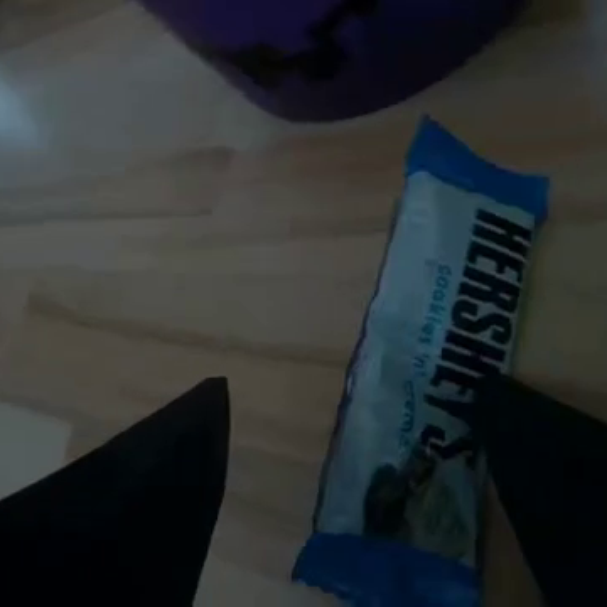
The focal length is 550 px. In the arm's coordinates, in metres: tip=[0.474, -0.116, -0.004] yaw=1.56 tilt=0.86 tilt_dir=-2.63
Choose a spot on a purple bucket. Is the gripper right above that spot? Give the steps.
Purple bucket: at (343, 81)
Going straight down, the gripper lands at: (377, 405)
Offset right in the picture: about -0.002 m
Offset up in the picture: about 0.078 m
Picture right, in the arm's axes = (cos(yaw), sin(yaw)) = (cos(1.56), sin(1.56)) = (0.011, 1.000)
Picture up, in the arm's axes = (-sin(yaw), cos(yaw)) = (-1.000, 0.011)
Move = offset right * picture right + offset up * picture up = -0.002 * (0.011, 1.000) + 0.078 * (-1.000, 0.011) = (-0.078, -0.001) m
Target = tip + move = (0.474, -0.116) + (-0.078, -0.001) = (0.396, -0.117) m
Length of the move = sqrt((-0.078)^2 + (-0.001)^2) = 0.078 m
Lined up (within 0.02 m)? 0.078 >= 0.02, so no
